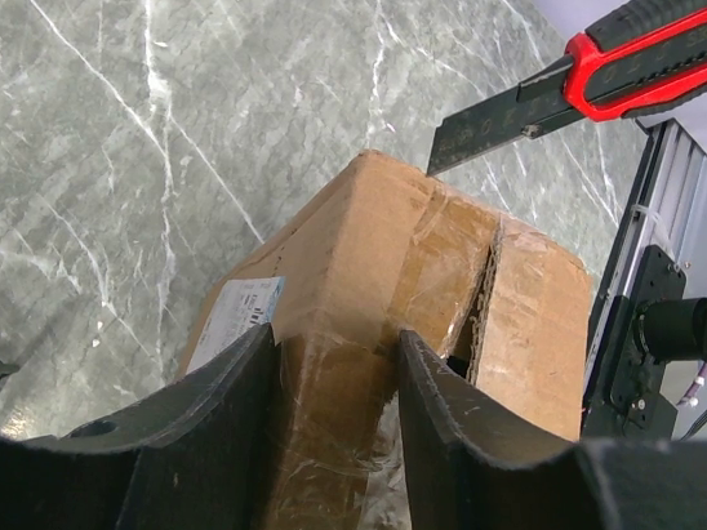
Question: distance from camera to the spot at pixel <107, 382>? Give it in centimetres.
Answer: 29.8 centimetres

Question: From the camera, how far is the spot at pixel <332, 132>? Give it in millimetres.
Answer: 404 millimetres

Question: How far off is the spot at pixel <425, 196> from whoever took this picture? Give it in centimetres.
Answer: 15.4 centimetres

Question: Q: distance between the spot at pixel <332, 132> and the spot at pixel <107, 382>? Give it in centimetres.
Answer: 24.2 centimetres

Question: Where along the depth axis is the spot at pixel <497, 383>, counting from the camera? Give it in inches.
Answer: 6.0 inches

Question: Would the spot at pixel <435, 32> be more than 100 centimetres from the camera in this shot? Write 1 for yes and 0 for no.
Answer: 0

